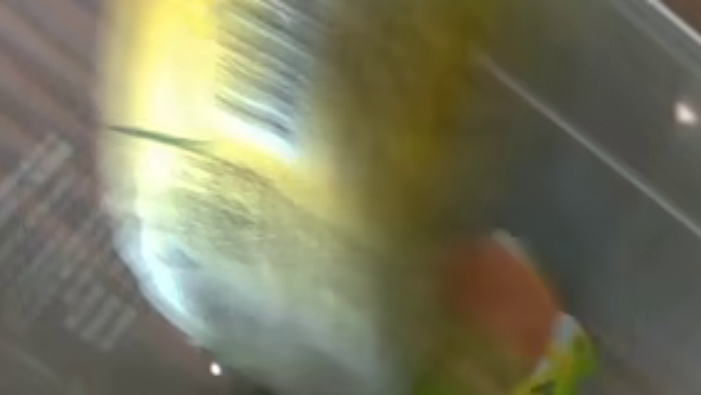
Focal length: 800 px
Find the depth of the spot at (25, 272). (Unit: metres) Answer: Around 0.184 metres.
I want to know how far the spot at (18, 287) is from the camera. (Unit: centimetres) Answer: Looks like 18.3 centimetres.
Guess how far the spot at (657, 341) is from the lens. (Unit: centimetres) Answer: 18.9 centimetres, roughly.
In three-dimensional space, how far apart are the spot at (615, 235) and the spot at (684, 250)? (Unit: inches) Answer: They're about 0.6 inches apart.
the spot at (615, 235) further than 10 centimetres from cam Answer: Yes
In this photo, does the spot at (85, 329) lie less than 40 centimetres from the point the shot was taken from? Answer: Yes
